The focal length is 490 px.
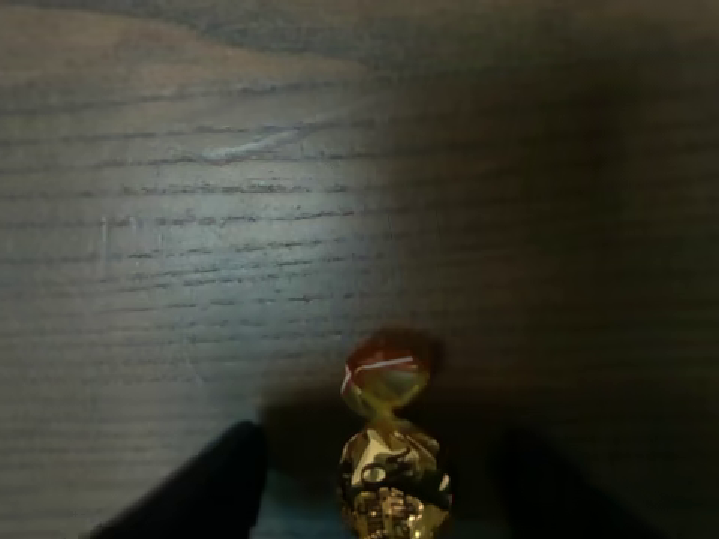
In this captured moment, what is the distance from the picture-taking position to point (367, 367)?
0.089m

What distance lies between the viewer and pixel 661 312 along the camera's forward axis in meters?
0.090

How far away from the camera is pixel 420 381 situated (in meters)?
0.091

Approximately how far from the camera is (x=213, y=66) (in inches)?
3.69

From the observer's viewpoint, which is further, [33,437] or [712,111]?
[33,437]

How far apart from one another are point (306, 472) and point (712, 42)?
0.368 feet

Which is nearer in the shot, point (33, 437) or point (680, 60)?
point (680, 60)

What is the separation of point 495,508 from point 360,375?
1.61 inches

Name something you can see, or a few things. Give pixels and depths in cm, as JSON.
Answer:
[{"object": "gold-wrapped candy", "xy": [393, 455], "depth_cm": 8.7}]

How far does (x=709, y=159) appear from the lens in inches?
3.39

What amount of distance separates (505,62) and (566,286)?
43 mm

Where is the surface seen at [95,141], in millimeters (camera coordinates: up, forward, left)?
(25, 98, 51)

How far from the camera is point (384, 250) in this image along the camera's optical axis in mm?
94

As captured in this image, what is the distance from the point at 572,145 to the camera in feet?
0.290

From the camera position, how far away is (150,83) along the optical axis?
0.313 ft

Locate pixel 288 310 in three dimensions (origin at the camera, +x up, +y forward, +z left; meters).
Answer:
(-0.008, 0.097, 0.014)

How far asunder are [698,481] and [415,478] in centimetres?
5.8
